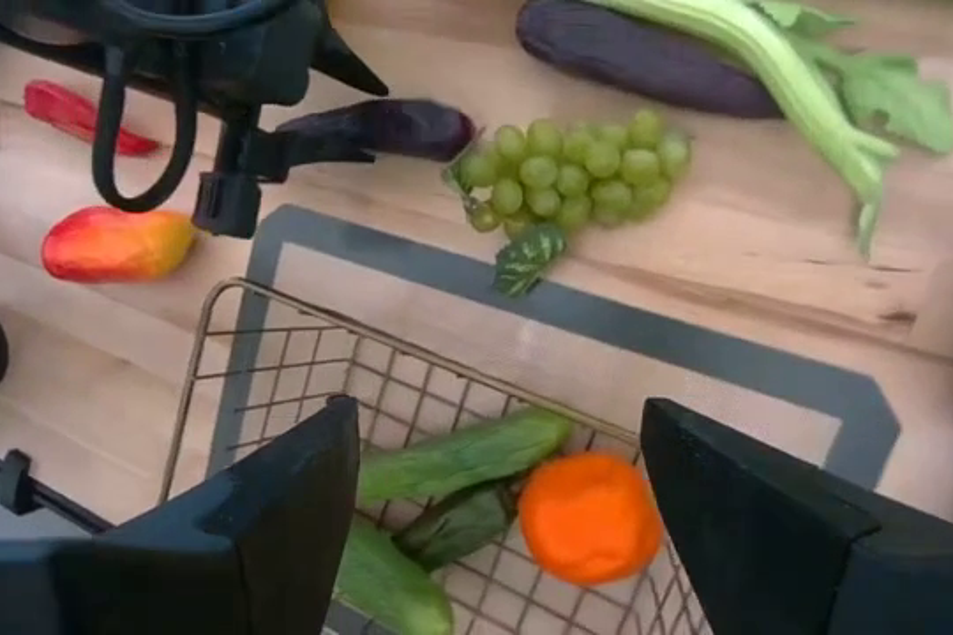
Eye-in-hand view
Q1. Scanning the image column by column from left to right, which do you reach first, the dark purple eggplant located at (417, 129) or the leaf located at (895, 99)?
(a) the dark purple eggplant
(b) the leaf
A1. a

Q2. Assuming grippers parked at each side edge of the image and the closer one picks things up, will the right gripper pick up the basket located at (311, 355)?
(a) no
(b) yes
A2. a

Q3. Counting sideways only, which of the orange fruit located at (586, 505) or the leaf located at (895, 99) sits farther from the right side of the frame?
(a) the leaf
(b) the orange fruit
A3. b

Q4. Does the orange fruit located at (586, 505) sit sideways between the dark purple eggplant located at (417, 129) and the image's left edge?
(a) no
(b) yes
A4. a

